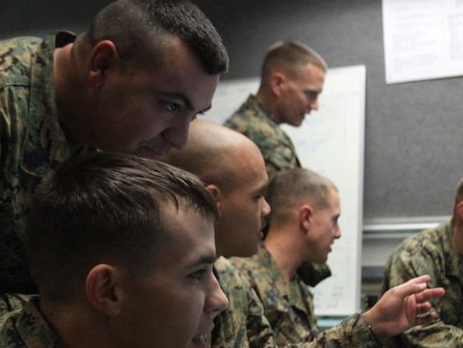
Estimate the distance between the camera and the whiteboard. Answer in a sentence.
The camera is 4.95 meters from the whiteboard.
